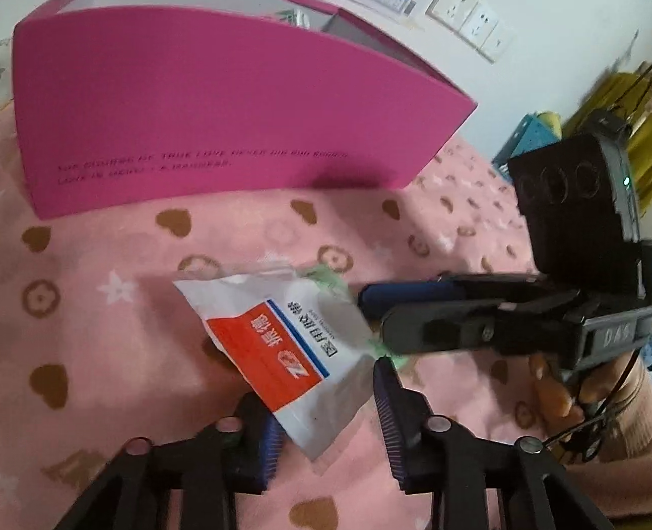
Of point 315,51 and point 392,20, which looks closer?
point 315,51

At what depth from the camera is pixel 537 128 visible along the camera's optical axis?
689mm

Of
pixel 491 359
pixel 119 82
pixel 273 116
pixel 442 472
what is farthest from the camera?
pixel 491 359

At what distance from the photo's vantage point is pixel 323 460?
4.10 inches

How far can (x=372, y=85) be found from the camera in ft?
0.485

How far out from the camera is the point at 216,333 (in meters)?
0.099

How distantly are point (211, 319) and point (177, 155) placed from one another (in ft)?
0.278

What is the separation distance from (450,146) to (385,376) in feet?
1.413

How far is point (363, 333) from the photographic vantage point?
0.122 meters

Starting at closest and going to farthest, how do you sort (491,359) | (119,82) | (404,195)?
(119,82), (491,359), (404,195)

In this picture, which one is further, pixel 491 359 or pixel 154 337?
pixel 491 359

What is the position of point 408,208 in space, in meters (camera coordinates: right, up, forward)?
(0.068, 0.047, 0.246)

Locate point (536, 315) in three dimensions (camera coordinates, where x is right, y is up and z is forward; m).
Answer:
(0.088, -0.020, 0.108)

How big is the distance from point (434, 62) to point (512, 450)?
0.582m

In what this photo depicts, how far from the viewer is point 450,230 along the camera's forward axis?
25.6 centimetres

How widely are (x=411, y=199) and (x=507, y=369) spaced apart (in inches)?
6.22

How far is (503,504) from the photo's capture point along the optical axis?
53 millimetres

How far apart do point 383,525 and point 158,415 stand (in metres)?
0.099

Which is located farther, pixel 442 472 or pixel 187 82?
pixel 187 82

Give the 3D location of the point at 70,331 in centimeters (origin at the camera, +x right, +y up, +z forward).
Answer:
(-10.1, -2.4, 9.0)

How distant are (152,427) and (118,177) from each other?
0.370 ft

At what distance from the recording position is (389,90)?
155 mm

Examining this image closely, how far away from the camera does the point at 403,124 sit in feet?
0.619
